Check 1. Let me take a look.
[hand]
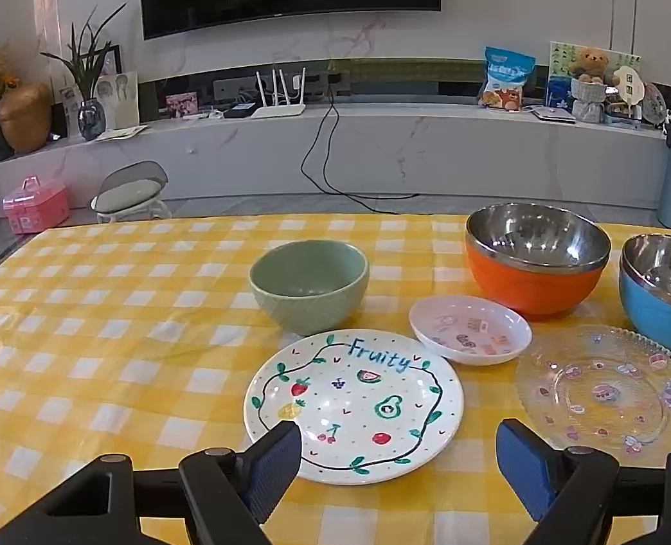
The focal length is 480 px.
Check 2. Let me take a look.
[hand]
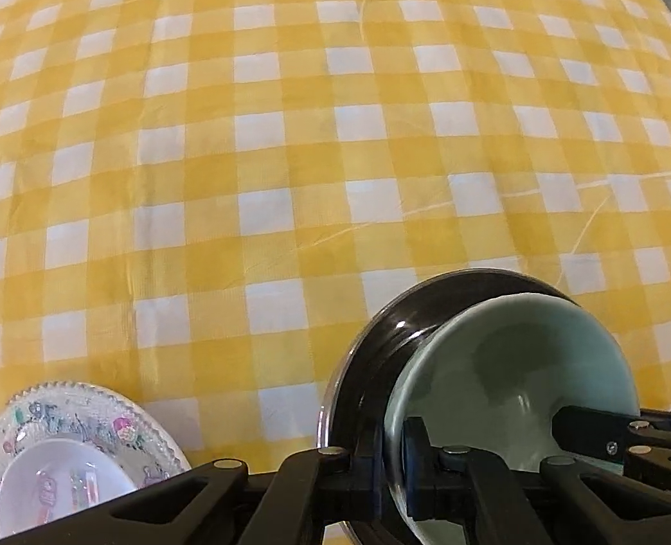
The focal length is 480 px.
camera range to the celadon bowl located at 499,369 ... 0.163m
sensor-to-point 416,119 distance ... 0.294m
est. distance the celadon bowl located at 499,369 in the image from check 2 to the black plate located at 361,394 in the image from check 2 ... 0.055m
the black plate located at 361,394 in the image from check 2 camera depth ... 0.142m
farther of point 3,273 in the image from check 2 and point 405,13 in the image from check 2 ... point 405,13 in the image from check 2
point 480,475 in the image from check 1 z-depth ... 0.253m
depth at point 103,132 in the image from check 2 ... 0.276m
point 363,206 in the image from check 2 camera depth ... 0.272m
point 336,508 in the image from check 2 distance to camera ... 0.093m
